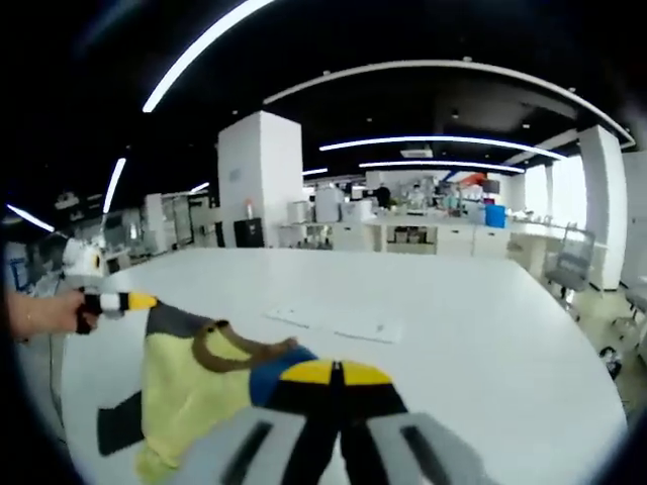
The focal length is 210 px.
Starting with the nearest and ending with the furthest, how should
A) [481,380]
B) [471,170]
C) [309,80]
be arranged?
[481,380], [309,80], [471,170]

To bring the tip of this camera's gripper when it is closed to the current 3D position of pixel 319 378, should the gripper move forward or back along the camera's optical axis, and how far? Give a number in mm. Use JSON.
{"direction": "back", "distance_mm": 38}

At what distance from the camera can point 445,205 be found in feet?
16.285

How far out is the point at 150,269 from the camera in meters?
0.992

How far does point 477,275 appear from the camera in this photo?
1.923 feet

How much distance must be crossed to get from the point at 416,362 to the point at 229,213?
3.280m

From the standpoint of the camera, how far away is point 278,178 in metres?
2.868

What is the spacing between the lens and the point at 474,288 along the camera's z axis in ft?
1.642

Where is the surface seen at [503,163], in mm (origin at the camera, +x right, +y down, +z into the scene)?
(5476, -3174, 4600)

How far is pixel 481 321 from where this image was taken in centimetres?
34.8

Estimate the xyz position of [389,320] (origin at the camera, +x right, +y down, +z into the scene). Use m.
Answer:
(0.115, 0.119, 0.409)

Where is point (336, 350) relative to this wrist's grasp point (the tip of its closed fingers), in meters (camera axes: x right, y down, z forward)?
(-0.006, 0.093, 0.209)

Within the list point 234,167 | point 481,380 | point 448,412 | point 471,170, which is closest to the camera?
point 448,412

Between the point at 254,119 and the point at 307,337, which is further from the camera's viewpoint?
the point at 254,119

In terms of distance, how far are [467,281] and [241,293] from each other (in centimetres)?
68.5

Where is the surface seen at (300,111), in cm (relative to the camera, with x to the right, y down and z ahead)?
(-54.6, -255.9, 292.2)

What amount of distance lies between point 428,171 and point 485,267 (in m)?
6.314

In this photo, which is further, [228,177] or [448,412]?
[228,177]

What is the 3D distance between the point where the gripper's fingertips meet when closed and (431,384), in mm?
198

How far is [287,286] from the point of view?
63.3 cm

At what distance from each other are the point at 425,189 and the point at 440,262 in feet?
18.575

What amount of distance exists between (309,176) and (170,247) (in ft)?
15.733

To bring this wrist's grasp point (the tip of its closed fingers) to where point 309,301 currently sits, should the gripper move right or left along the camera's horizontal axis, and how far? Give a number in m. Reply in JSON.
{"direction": "left", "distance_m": 0.069}

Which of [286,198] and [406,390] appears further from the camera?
[286,198]

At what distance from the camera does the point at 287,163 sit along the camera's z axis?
300.6 cm

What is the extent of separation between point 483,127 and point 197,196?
7.719 metres

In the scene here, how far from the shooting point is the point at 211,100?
1898 mm
